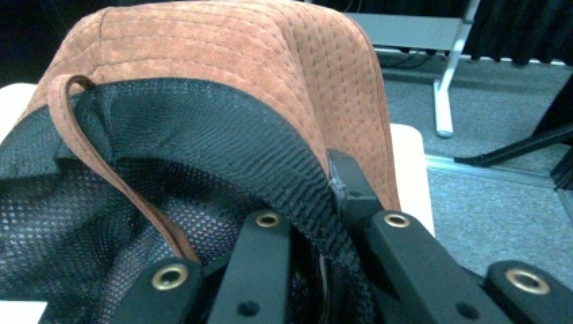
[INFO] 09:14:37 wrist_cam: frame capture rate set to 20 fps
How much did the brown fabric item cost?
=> Can't tell from the photo.
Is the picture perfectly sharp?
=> No, it looks somewhat soft and grainy.
Order the point at (391, 238) and the point at (115, 43) by distance to the camera: which is closest?
=> The point at (391, 238)
What's the distance from my viewpoint to the point at (569, 199)?
=> 1.073 metres
What's the camera's distance to the leather strap seen at (95, 159)?
=> 0.083 metres
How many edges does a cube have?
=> Twelve edges
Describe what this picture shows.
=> A robot gripper with dark fingers is up against a brown, stitched fabric item with black mesh and a thin strap, with a grey carpeted floor behind it.
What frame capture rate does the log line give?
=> The log line gives a capture rate of 20 fps.
